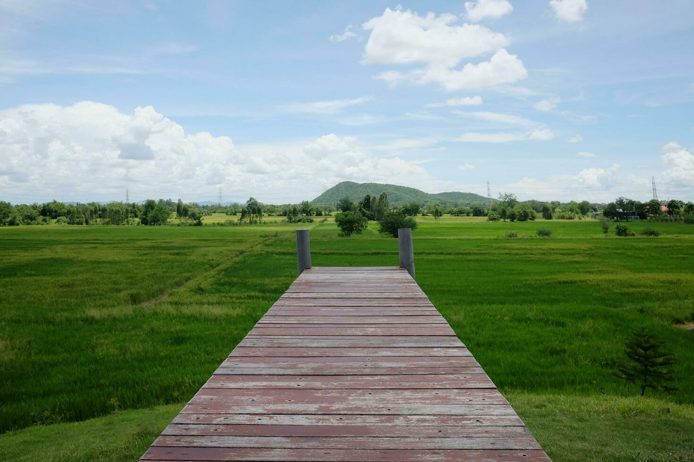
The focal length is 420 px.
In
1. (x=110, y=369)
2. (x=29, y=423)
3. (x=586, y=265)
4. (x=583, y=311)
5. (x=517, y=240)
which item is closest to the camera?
(x=29, y=423)

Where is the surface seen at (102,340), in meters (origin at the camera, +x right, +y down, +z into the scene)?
(-5.97, 2.68, 10.35)

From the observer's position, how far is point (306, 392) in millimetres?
2596

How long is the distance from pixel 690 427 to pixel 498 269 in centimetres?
1806

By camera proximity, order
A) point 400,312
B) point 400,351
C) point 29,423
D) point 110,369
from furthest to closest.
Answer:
point 110,369 > point 29,423 > point 400,312 > point 400,351

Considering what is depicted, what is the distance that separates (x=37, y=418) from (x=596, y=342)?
35.2 ft

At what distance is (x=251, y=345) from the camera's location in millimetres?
3596

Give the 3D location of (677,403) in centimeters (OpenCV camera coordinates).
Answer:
(487, 255, 625)

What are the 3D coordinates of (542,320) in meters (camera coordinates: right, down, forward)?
(5.43, 2.49, 11.80)

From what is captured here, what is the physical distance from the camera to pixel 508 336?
10.1 m

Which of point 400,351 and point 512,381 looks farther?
point 512,381

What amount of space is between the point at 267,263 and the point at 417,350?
894 inches

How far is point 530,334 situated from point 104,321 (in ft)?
39.3

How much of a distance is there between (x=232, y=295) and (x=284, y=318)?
38.8ft

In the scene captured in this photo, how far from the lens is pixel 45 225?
195 feet

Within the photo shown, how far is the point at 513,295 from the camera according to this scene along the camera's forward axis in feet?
51.3

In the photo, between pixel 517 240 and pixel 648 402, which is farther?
pixel 517 240

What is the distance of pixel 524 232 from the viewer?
2136 inches

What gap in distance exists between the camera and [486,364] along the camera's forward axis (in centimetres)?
802

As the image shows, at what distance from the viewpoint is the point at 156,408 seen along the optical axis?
6.30 meters

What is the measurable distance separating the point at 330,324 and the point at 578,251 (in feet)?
103

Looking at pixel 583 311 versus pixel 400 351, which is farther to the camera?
pixel 583 311

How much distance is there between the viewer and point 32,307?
14641 mm
